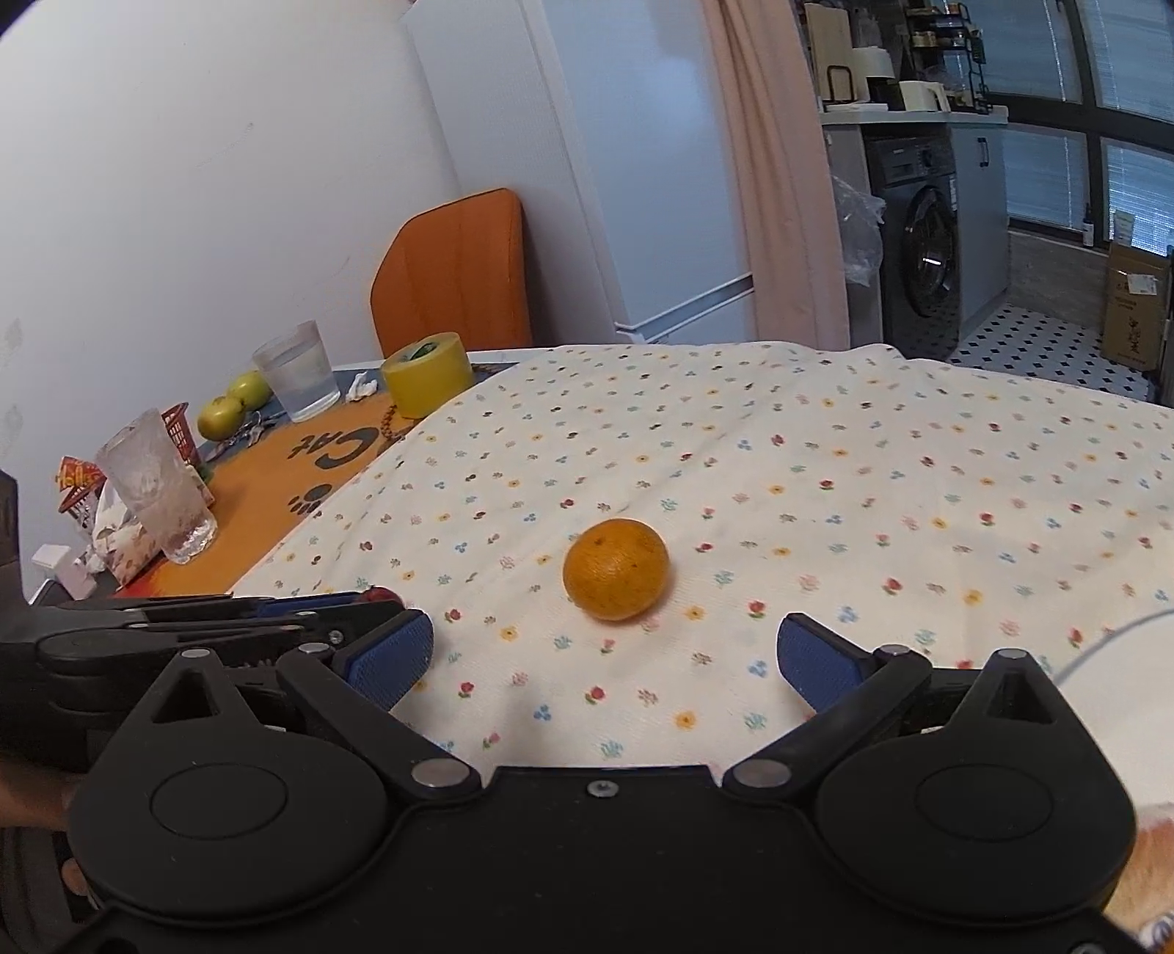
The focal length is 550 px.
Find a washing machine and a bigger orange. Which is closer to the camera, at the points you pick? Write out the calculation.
Washing machine: pixel (910, 170), depth ~ 120.8 cm
Bigger orange: pixel (617, 568), depth ~ 21.3 cm
Comparison: 21.3 < 120.8
Answer: bigger orange
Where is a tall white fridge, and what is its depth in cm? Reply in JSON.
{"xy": [588, 107], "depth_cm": 74.1}
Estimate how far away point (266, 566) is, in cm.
32.4
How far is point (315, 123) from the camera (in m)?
0.92
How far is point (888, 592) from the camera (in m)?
0.20
